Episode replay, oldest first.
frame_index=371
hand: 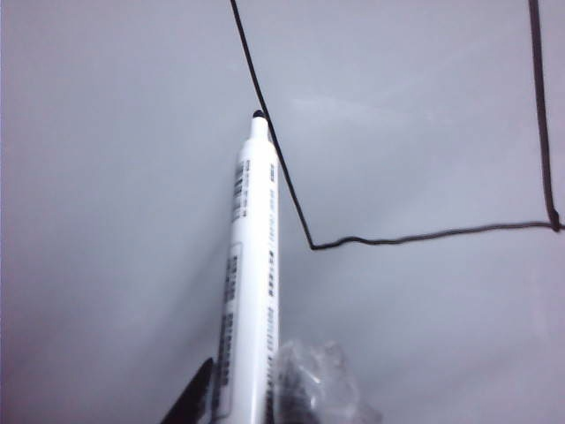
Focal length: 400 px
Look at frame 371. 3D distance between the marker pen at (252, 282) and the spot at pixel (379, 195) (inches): 3.2
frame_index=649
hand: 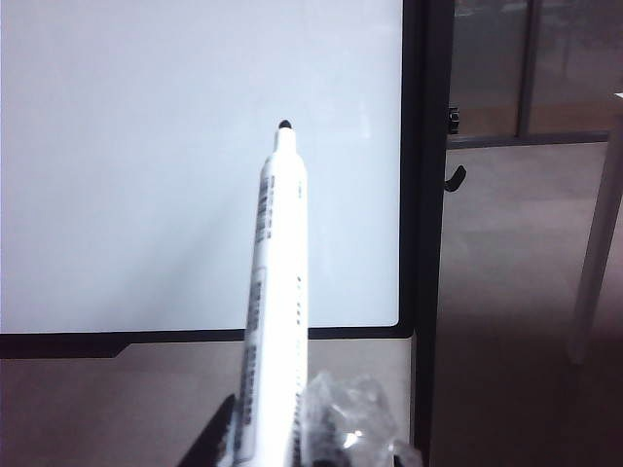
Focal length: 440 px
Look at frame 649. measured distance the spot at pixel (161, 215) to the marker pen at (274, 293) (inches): 14.4
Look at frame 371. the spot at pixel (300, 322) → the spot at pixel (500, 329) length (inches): 3.8
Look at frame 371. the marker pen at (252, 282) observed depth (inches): 4.0
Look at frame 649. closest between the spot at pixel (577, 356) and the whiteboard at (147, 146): whiteboard at (147, 146)
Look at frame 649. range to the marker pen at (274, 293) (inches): 4.2
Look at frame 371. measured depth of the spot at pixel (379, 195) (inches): 6.5
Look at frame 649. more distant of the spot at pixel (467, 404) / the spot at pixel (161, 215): spot at pixel (467, 404)
